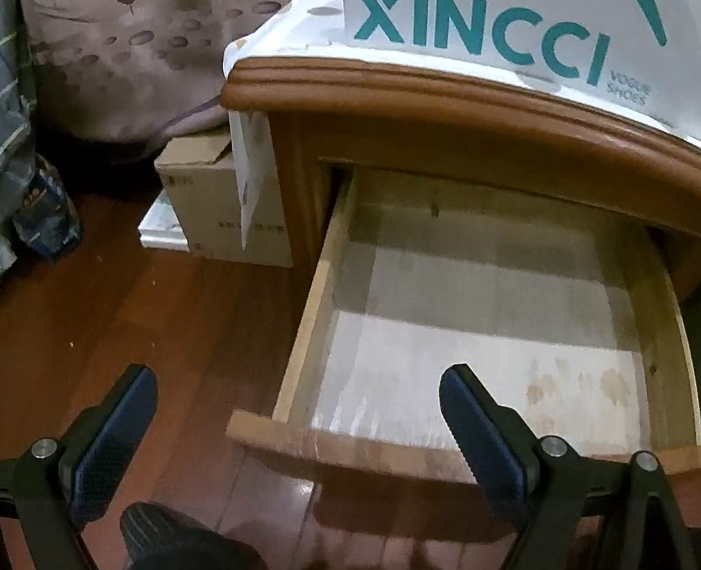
[request] Which is at a greater distance from the camera, the spot at column 297, row 114 or the spot at column 558, row 90?
[reply] spot at column 297, row 114
[request] I'm wondering how far the spot at column 168, row 270 is from the spot at column 515, row 302. Use inches. Leave out the unit.
[reply] 25.6
[request] The spot at column 515, row 302 is it farther from camera than the spot at column 433, row 389? Return a boolean.
[reply] true
